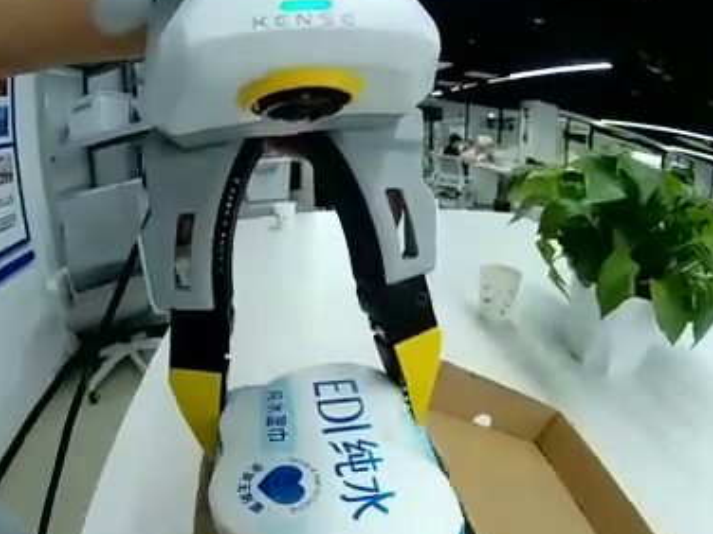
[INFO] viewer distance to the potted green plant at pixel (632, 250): 38.1 centimeters
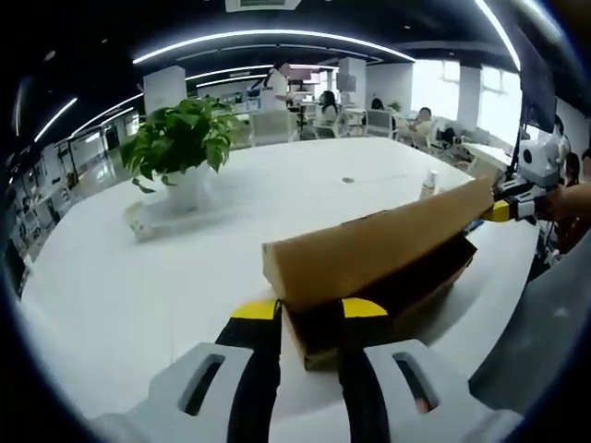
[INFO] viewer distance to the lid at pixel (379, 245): 11.1 centimeters
